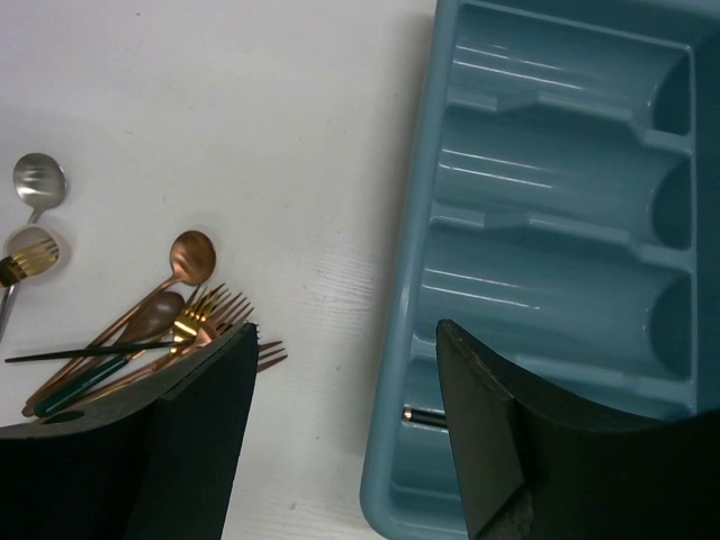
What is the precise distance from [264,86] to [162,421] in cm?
45.1

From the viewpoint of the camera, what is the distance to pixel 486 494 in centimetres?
9.0

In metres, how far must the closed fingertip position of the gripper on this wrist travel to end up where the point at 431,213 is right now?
0.260

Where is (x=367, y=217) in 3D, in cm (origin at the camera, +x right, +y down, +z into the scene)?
(0.5, -5.5, 44.2)

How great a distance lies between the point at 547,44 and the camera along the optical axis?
46.3 centimetres

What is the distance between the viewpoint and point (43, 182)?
410mm

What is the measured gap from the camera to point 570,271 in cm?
42.1

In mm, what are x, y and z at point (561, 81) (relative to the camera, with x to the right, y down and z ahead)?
(214, -206, 473)

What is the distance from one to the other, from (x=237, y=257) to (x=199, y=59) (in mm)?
222

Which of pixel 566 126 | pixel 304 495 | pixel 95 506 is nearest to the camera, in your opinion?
pixel 95 506

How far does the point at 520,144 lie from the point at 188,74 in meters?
0.349

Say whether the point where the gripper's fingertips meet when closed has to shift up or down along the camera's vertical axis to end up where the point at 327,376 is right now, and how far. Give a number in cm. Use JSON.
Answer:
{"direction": "down", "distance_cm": 7.5}

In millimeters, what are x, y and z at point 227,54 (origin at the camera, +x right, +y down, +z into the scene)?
(-143, -233, 470)

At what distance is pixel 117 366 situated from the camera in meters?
0.389

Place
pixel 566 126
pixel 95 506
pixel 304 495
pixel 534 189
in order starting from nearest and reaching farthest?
pixel 95 506 → pixel 304 495 → pixel 566 126 → pixel 534 189

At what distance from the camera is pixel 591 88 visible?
476 millimetres

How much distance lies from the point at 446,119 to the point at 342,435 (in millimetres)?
310

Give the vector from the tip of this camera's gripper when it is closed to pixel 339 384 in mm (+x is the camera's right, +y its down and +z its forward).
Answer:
(-16, 82, 257)

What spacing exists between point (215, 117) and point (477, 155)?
0.882ft

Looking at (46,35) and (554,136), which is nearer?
(554,136)

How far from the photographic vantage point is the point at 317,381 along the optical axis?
15.96 inches

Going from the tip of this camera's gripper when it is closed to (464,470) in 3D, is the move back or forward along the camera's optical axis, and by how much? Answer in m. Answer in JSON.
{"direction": "back", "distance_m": 0.038}

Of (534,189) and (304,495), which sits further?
(534,189)

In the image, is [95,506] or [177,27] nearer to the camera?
[95,506]

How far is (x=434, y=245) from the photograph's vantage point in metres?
0.412

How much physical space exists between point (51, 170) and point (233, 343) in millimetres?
400

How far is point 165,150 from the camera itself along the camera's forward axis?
442 millimetres
